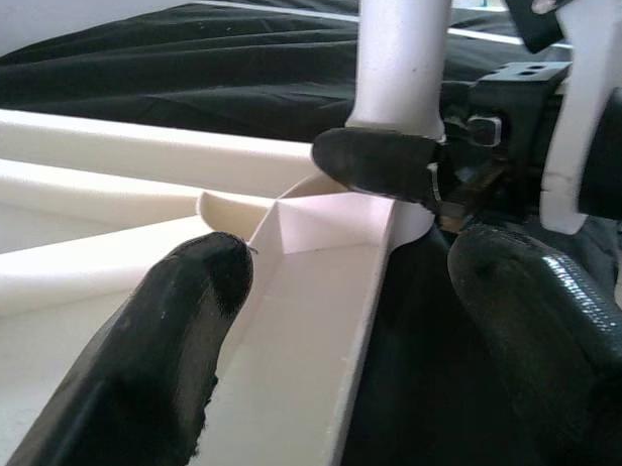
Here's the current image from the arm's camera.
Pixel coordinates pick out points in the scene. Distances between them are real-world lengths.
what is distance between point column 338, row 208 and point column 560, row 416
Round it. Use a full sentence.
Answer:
Point column 338, row 208 and point column 560, row 416 sit about 0.15 m from each other.
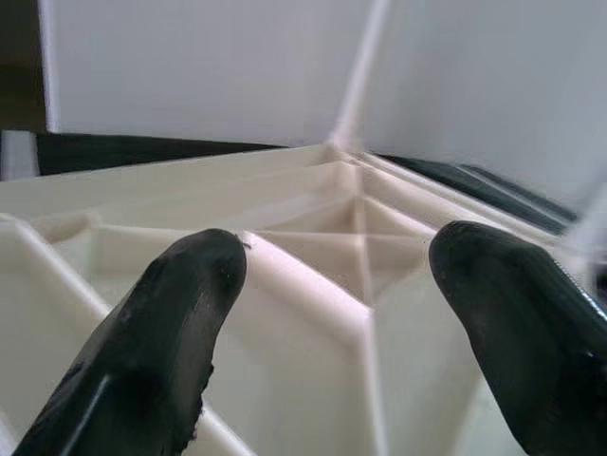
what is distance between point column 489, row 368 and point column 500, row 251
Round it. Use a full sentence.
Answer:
Point column 489, row 368 and point column 500, row 251 sit about 0.02 m from each other.
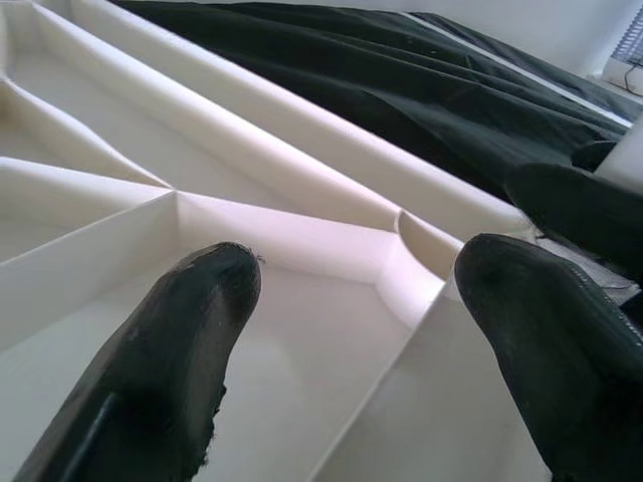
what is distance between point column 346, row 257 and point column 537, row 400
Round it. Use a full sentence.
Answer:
Point column 346, row 257 and point column 537, row 400 sit about 0.16 m from each other.
